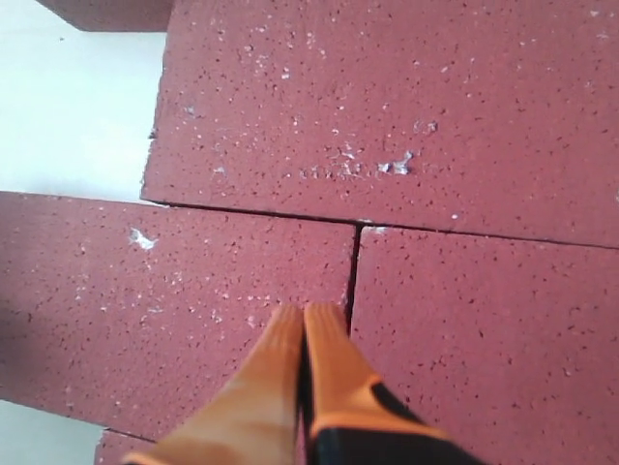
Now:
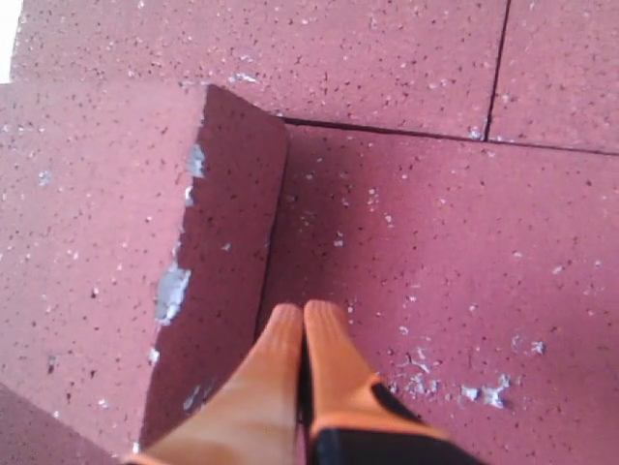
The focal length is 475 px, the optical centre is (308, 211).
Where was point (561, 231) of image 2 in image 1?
[445, 39]
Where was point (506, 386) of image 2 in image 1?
[409, 157]
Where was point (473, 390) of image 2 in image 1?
[386, 164]
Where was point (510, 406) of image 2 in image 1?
[412, 171]
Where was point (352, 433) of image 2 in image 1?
on the gripper
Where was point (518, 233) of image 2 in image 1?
[415, 46]
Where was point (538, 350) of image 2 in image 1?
[431, 127]
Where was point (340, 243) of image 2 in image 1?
[287, 74]
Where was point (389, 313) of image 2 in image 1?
[323, 119]
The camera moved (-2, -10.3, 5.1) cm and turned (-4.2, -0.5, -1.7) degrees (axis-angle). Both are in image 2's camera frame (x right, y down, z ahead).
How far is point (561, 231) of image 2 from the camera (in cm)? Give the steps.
Match in image 1: (445, 39)
Lens distortion: small
Corrected for the turn = (445, 39) rotated by (4.2, 0.5, 1.7) degrees = (459, 2)
Disparity in y = 2 - 231 = -229 px
Pixels from centre = 2 - 211 = -209 px
Depth = (focal length * move down - pixels from centre * move ahead) / disparity = (475 * (-10.3) - (-209) * 5.1) / (-229) = (-4892.5 - (-1065.9)) / (-229) = -3826.6 / (-229) = 16.7 cm
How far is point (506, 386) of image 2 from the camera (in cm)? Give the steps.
Match in image 1: (409, 157)
Lens distortion: small
Corrected for the turn = (409, 157) rotated by (4.2, 0.5, 1.7) degrees = (417, 124)
Disparity in y = 124 - 386 = -262 px
Pixels from centre = 124 - 211 = -87 px
Depth = (focal length * move down - pixels from centre * move ahead) / disparity = (475 * (-10.3) - (-87) * 5.1) / (-262) = (-4892.5 - (-443.7)) / (-262) = -4448.8 / (-262) = 17.0 cm
